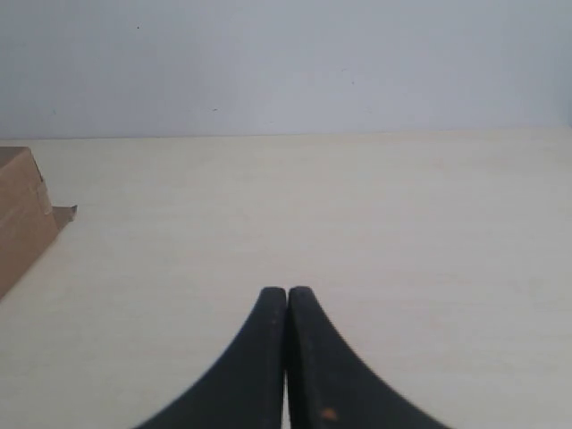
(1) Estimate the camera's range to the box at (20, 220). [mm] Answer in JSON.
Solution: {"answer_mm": 416}
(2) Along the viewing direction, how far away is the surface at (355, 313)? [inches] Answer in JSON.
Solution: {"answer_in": 14.8}
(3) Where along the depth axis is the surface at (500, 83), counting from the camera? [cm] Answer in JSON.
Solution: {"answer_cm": 65.3}
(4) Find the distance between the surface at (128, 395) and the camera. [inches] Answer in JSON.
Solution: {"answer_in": 12.4}
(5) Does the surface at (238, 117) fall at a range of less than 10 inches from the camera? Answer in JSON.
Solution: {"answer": false}
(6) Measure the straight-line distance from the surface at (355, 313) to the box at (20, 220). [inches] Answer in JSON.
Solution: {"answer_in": 12.6}
